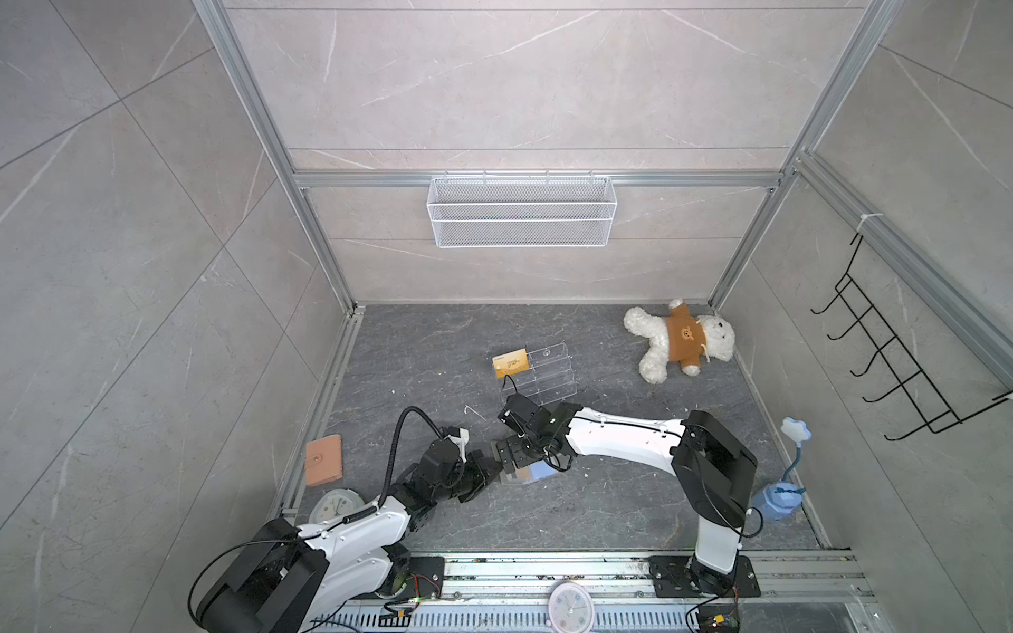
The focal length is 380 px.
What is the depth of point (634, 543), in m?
0.796
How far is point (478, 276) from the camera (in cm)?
119.7
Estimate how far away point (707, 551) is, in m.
0.614
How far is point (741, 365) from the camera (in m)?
1.139
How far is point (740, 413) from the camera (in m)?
0.991
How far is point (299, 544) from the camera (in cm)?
46.1
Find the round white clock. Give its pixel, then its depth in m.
(571, 607), 0.700 m
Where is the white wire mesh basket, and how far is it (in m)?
(457, 218), 0.900 m
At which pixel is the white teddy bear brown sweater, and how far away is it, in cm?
(685, 341), 104.5 cm
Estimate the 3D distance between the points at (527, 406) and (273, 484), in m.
0.663
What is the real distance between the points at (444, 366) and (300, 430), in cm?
40.5
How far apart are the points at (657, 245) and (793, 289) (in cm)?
35.1
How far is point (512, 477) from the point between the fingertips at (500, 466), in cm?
3.5
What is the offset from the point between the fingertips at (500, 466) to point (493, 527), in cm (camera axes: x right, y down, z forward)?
-1.5, 11.8, -3.9
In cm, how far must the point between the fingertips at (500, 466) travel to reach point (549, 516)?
14.8
